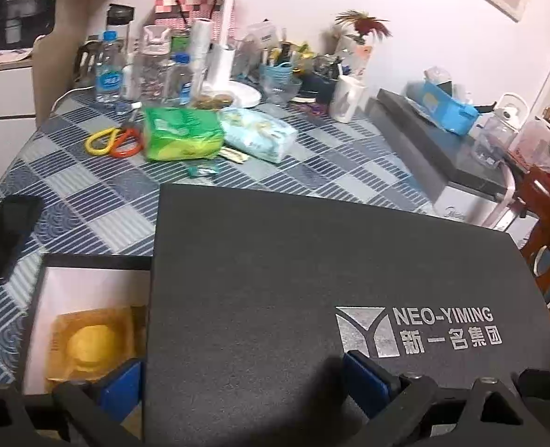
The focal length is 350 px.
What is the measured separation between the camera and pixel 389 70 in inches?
47.15

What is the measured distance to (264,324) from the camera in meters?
0.152

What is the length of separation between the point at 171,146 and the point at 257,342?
1.591 ft

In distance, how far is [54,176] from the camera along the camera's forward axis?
1.615ft

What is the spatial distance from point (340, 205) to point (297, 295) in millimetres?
81

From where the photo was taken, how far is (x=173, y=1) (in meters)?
0.839

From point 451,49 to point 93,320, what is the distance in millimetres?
1465

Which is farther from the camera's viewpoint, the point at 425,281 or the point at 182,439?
the point at 425,281

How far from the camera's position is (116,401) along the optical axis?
96 mm

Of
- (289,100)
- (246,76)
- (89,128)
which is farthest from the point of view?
(246,76)

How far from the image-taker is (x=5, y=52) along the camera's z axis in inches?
25.04

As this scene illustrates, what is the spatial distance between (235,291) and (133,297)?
0.169 metres

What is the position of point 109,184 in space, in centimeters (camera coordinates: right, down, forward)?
(-26.1, -6.8, 50.9)

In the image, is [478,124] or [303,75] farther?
[478,124]

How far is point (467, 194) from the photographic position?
89.8 cm

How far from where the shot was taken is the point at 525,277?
24.1 centimetres

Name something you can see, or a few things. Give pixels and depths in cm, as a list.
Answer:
- white-lined box [79, 286]: 26.7 cm
- counter [79, 202]: 46.3 cm

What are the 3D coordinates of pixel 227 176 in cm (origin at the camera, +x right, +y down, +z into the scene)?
(-8.2, -8.4, 60.4)
